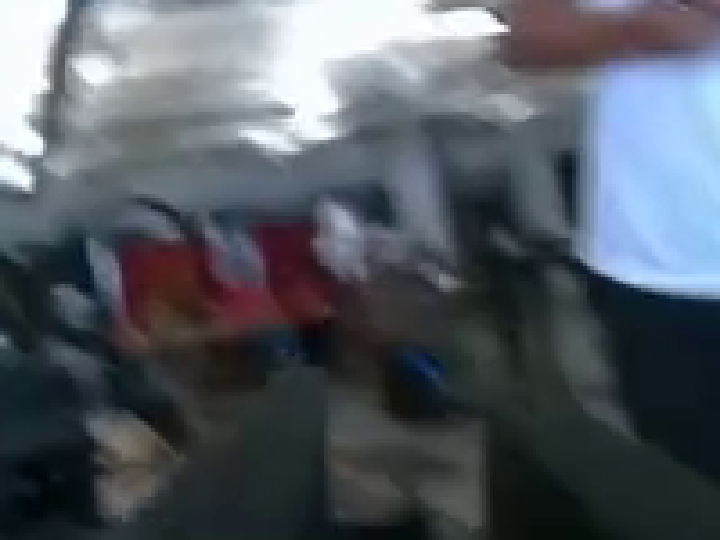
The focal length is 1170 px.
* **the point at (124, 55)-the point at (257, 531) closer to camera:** point at (257, 531)
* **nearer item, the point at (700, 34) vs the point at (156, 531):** point at (156, 531)
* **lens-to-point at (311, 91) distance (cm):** 523
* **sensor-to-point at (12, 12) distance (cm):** 453
